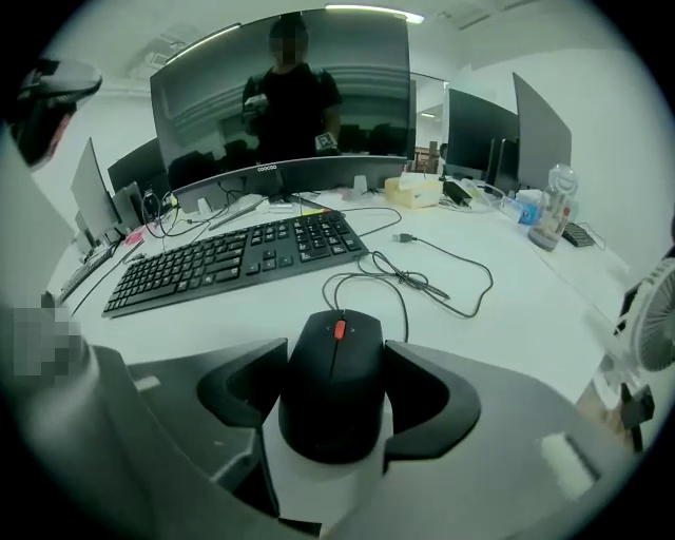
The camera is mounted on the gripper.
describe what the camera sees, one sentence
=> A gripper's two dark jaws are on either side of a black mouse with a red scroll wheel on a white office desk, with a keyboard, cables, monitors, a bottle and a fan around it.
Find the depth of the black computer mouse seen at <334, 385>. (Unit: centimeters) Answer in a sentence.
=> The estimated depth of the black computer mouse seen at <334, 385> from the camera is 7.5 centimeters.
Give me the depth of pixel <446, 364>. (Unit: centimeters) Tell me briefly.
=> The image puts pixel <446, 364> at a depth of 6.2 centimeters.
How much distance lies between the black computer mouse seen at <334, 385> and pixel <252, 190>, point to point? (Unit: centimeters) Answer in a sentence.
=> The vector from the black computer mouse seen at <334, 385> to pixel <252, 190> has a length of 54.6 centimeters.
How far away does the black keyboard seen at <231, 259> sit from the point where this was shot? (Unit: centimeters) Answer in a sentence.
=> Seen from the camera, the black keyboard seen at <231, 259> lies at a depth of 17.7 centimeters.
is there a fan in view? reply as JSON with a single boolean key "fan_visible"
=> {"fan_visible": true}
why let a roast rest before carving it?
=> Resting lets the juices settle back into the meat so less runs out when you slice it.
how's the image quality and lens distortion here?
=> The scene is brightly lit and reasonably clear, but it has strong fisheye distortion, dark corners and a greenish tint.
